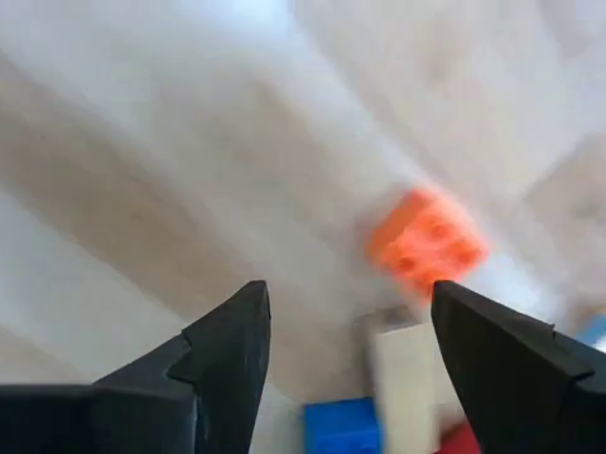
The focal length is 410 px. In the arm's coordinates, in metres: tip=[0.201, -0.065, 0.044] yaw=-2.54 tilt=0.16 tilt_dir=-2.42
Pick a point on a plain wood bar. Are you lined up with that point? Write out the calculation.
Plain wood bar: at (400, 360)
Where the gripper would land: (324, 231)
Error right in the image ≈ 0.031 m
Error up in the image ≈ -0.055 m
Image right, in the arm's axes = (cos(yaw), sin(yaw)) = (cos(-2.54), sin(-2.54)) = (-0.824, -0.566)
Image up, in the arm's axes = (-sin(yaw), cos(yaw)) = (0.566, -0.824)
Move = error right × image right + error up × image up = 0.031 × (-0.824, -0.566) + (-0.055) × (0.566, -0.824) = (-0.057, 0.028) m
Goal = tip + move = (0.201, -0.065) + (-0.057, 0.028) = (0.144, -0.037) m
Distance to move = √((-0.057)² + 0.028²) = 0.064 m
Lined up (within 0.02 m)? 0.064 ≥ 0.02, so no
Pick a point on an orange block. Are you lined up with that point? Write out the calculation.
Orange block: at (426, 246)
Where the gripper would land: (324, 231)
Error right in the image ≈ 0.035 m
Error up in the image ≈ -0.002 m
Image right, in the arm's axes = (cos(yaw), sin(yaw)) = (cos(-2.54), sin(-2.54)) = (-0.824, -0.566)
Image up, in the arm's axes = (-sin(yaw), cos(yaw)) = (0.566, -0.824)
Move = error right × image right + error up × image up = 0.035 × (-0.824, -0.566) + (-0.002) × (0.566, -0.824) = (-0.030, -0.018) m
Goal = tip + move = (0.201, -0.065) + (-0.030, -0.018) = (0.171, -0.083) m
Distance to move = √((-0.030)² + (-0.018)²) = 0.035 m
Lined up (within 0.02 m)? 0.035 ≥ 0.02, so no
